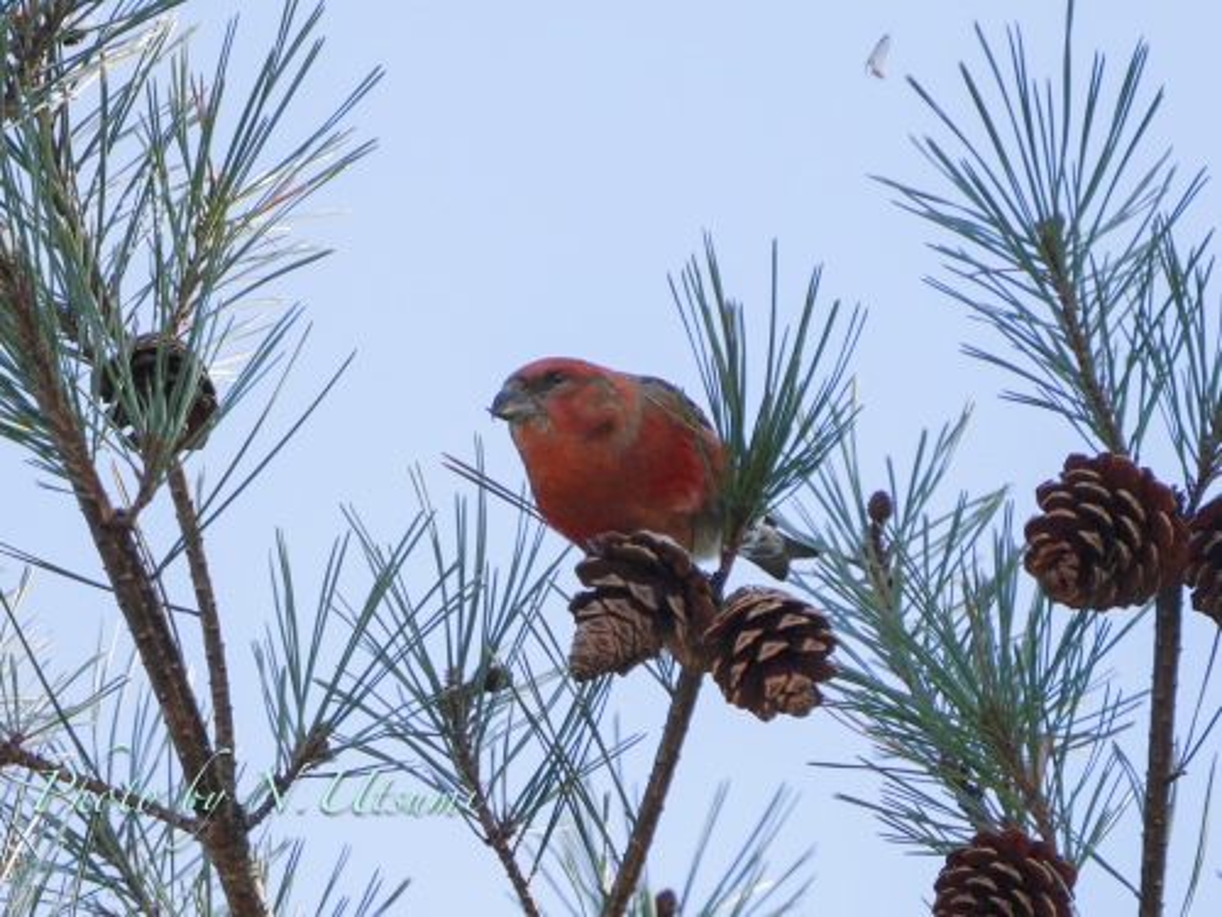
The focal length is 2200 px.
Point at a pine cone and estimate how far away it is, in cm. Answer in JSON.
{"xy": [1105, 534], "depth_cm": 58.8}
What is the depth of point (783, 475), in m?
0.632
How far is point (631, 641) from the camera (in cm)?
62.7
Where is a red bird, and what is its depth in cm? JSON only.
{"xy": [624, 460], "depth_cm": 83.3}
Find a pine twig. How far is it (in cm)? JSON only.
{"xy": [208, 624], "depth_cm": 66.9}
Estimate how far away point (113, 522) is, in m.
0.580
